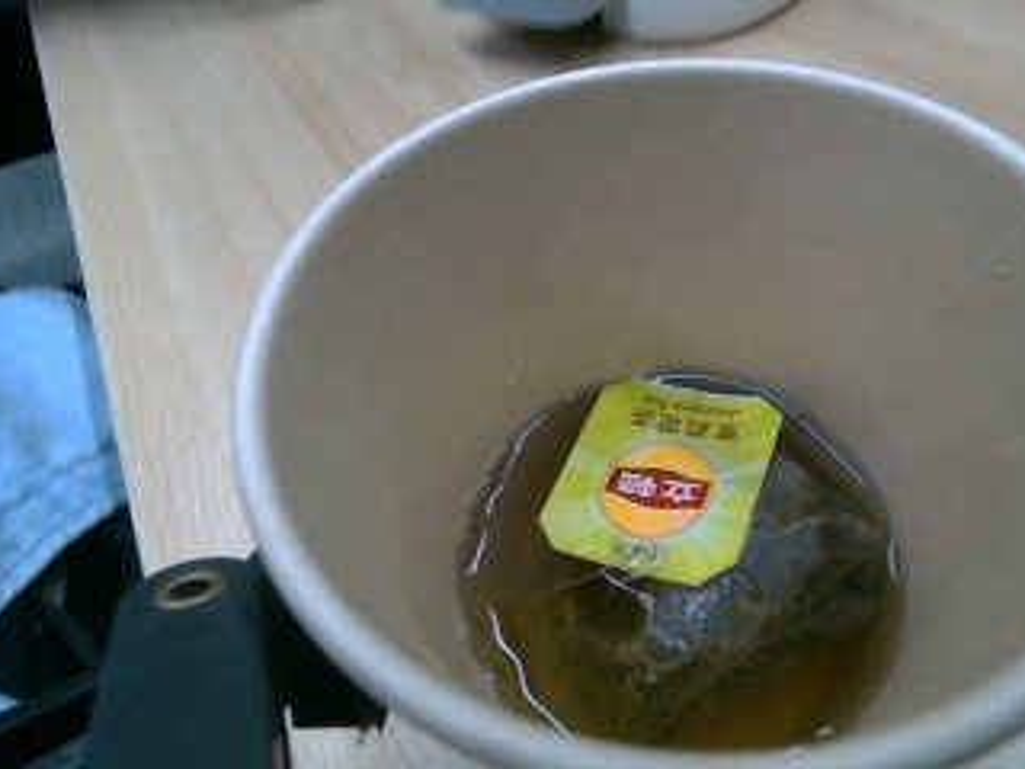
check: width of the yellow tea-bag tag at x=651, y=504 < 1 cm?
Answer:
no
